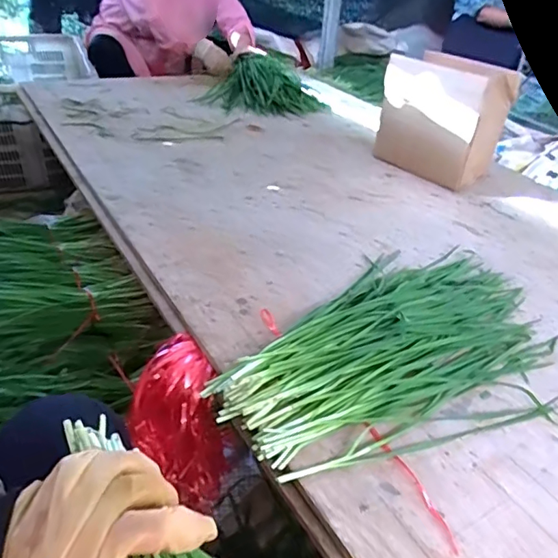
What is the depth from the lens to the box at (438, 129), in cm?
108.2
